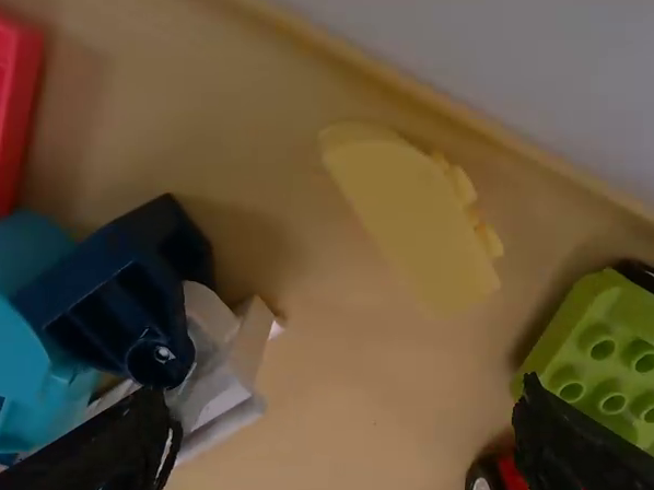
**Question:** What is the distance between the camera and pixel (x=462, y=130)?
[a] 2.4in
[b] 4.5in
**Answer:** [b] 4.5in

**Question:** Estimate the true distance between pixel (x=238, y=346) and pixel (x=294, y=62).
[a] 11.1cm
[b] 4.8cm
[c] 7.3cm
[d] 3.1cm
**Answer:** [c] 7.3cm

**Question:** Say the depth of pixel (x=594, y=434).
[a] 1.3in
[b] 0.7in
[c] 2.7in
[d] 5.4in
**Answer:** [c] 2.7in

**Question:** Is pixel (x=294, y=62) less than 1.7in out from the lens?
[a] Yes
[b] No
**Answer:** [b] No

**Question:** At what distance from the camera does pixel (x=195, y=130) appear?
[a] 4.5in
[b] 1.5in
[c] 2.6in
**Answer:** [a] 4.5in

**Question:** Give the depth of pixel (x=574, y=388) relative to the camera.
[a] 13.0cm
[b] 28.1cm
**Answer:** [a] 13.0cm

